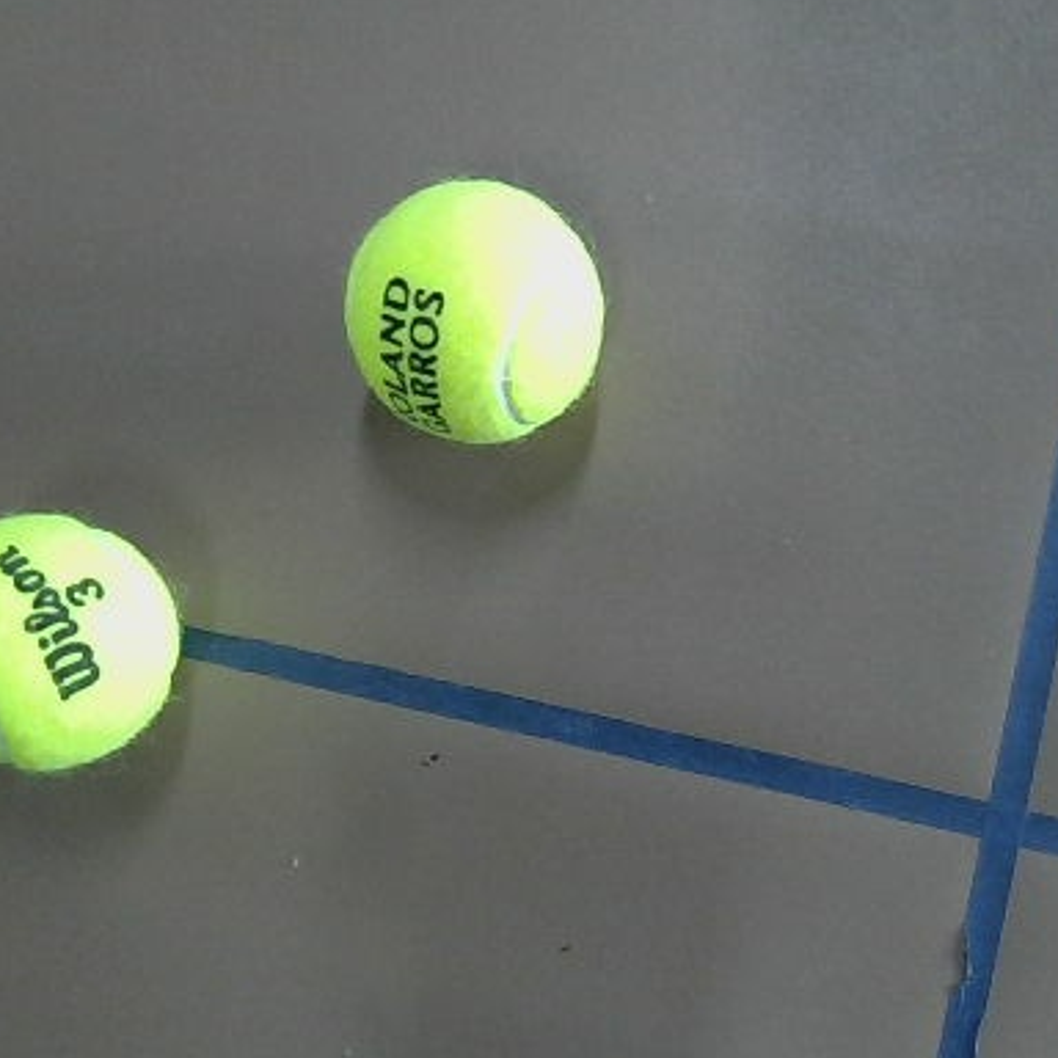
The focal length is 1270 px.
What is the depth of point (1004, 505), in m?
0.357
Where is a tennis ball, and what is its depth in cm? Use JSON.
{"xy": [475, 287], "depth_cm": 30.8}
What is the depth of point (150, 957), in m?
0.361
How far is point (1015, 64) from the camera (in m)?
0.372
